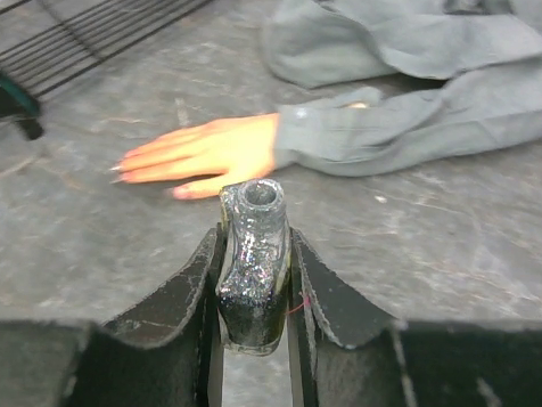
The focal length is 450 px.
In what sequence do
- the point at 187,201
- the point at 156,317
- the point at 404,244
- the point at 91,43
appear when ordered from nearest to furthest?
the point at 156,317
the point at 404,244
the point at 187,201
the point at 91,43

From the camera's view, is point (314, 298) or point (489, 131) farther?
point (489, 131)

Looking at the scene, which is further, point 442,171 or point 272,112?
point 272,112

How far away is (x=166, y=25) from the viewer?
22.43 inches

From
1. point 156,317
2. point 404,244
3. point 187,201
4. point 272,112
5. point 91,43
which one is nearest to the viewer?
point 156,317

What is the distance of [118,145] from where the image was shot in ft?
1.567

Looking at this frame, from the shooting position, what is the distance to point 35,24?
576 millimetres

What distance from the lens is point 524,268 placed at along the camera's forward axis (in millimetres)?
400

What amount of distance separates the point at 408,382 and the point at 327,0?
0.535 m

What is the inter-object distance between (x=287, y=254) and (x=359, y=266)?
30.1 centimetres

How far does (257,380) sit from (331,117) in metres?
0.241

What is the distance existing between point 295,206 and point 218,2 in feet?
1.115

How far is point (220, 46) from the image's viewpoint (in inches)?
21.82

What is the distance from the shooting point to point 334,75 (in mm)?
499

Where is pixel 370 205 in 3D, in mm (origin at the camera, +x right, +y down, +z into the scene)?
(96, 2, 434)

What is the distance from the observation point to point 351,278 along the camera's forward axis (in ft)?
1.307

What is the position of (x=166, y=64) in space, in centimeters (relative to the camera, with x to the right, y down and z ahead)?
(-12.9, -17.2, 53.9)

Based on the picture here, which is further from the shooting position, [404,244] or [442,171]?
[442,171]

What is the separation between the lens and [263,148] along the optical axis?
431 mm

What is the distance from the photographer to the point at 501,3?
517 millimetres

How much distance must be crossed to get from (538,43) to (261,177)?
312 millimetres

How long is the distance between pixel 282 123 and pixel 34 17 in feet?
1.336

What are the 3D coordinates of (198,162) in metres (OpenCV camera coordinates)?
(-0.070, -0.040, 0.429)
